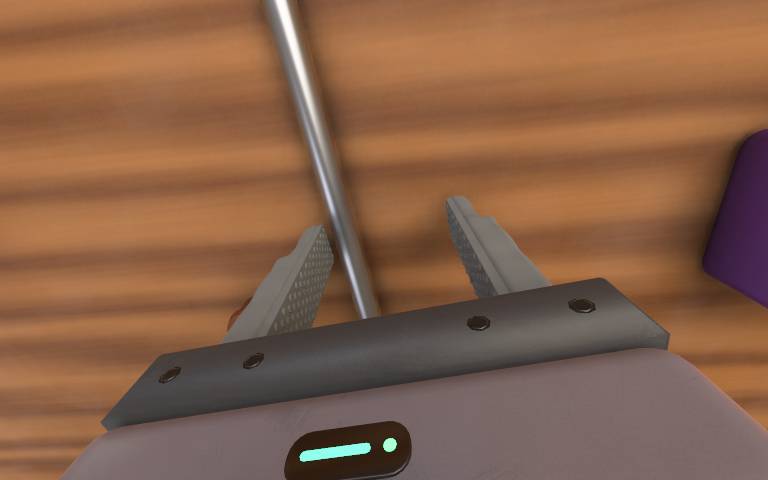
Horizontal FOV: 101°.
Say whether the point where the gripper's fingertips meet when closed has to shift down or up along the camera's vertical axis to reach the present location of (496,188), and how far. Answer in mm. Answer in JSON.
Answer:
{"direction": "up", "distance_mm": 25}

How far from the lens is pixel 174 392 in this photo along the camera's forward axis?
6.8 cm

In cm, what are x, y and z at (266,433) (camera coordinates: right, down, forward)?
(-2.0, 3.2, 5.3)

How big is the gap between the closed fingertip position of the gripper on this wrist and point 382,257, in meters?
0.029

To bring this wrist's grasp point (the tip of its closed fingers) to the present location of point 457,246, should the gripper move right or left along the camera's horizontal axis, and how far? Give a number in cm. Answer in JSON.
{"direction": "right", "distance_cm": 3.5}

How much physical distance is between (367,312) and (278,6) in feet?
0.550

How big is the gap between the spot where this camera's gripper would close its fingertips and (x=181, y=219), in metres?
0.130

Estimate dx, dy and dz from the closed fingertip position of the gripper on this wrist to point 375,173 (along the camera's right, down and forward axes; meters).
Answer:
(-0.007, -0.033, 0.000)

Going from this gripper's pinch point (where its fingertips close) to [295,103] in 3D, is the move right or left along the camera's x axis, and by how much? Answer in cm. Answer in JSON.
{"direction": "left", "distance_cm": 4.6}

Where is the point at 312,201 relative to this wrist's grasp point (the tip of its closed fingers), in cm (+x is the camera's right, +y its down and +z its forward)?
(-4.5, -1.8, 0.8)

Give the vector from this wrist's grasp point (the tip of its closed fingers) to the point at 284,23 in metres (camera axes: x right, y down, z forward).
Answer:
(-0.047, -0.091, -0.043)

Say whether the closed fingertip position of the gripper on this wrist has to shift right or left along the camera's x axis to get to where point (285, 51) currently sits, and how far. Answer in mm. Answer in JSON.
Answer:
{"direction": "left", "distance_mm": 47}

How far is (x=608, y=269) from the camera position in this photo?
0.209 m

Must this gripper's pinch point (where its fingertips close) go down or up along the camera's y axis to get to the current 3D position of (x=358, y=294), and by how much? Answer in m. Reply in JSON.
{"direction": "down", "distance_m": 0.040}

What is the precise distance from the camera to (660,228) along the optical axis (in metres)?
0.197

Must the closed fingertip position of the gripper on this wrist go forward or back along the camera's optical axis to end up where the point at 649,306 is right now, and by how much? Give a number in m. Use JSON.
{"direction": "forward", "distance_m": 0.035}

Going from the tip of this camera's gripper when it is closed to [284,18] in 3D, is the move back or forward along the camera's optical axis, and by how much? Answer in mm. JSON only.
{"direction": "back", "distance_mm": 43}

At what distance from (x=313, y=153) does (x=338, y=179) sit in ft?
0.061

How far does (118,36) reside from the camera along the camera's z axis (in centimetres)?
16.0
